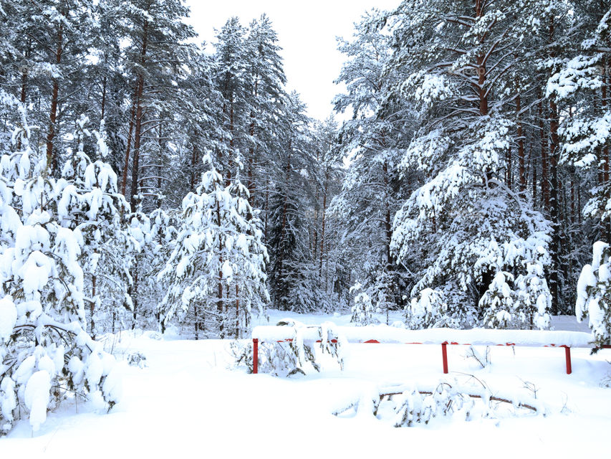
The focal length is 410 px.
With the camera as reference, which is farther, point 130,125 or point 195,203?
point 130,125

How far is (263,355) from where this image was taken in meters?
5.66

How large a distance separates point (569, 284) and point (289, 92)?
22.2 m

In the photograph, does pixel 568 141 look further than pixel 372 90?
No

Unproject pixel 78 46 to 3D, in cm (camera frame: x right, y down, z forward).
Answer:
(-863, -693, 1584)

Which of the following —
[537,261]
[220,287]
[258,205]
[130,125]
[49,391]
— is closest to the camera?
[49,391]

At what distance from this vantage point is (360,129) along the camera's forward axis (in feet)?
56.0

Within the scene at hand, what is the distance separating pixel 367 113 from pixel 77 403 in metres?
15.6

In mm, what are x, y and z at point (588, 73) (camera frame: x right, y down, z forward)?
(6179, -3401, 8988)

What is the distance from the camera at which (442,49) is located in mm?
11051

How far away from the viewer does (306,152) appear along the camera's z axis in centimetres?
2559

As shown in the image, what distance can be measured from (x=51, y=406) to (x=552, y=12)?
1250 centimetres

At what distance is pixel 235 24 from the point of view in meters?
21.0

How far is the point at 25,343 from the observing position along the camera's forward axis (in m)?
4.35

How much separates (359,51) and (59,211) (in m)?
15.0

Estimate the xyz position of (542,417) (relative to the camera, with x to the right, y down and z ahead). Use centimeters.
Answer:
(213, 169, 371)

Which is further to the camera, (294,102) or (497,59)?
(294,102)

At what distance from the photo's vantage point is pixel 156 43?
607 inches

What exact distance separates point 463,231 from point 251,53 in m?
14.1

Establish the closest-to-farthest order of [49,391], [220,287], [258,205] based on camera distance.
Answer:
[49,391] < [220,287] < [258,205]

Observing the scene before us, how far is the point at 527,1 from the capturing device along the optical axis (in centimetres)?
946

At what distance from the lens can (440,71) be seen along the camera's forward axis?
1128 centimetres

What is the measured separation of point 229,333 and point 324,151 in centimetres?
2505
